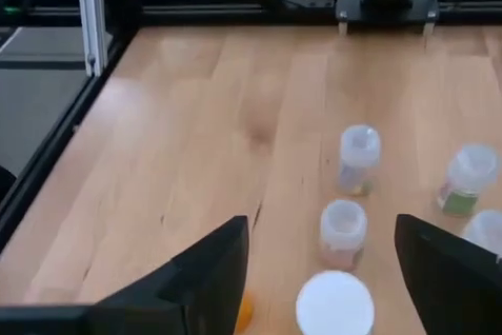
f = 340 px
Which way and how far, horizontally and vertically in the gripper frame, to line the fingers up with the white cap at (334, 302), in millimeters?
Right: 13 mm, then down: 80 mm

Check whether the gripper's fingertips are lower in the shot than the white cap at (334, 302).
No

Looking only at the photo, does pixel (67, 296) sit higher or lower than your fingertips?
Lower

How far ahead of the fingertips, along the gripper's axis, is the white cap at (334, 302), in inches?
Approximately 2.3 in

